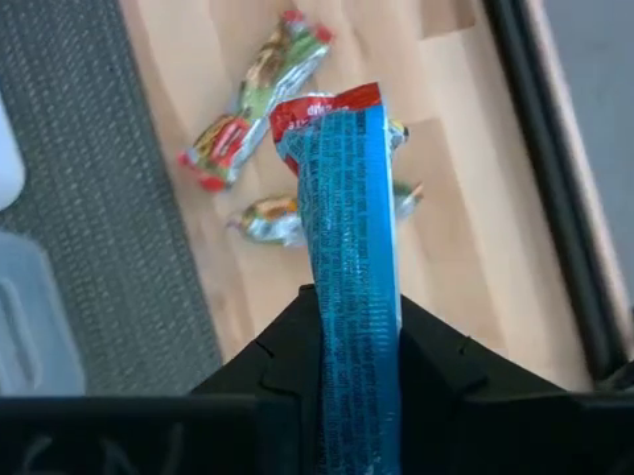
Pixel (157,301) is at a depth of 11.1 inches.
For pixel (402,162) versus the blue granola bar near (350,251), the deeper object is pixel (402,162).
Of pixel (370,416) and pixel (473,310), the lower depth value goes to pixel (370,416).
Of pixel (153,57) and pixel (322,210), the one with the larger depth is pixel (153,57).
